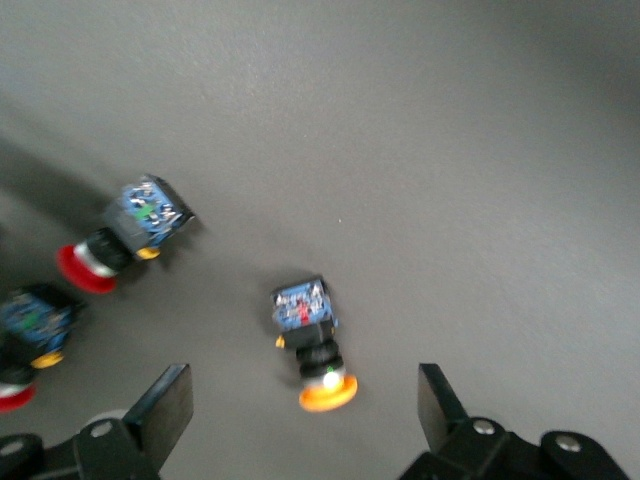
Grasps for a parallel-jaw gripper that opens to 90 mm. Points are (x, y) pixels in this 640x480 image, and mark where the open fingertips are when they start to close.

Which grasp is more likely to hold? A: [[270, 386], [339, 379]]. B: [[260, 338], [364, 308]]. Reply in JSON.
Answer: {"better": "B", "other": "finger_hits_object"}

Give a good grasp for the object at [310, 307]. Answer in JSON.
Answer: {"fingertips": [[274, 346], [356, 322]]}

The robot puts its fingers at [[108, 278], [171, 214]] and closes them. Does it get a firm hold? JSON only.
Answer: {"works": false, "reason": "finger_hits_object"}

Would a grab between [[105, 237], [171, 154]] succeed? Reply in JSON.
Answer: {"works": true}

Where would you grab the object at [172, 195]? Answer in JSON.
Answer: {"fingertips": [[124, 247], [191, 184]]}

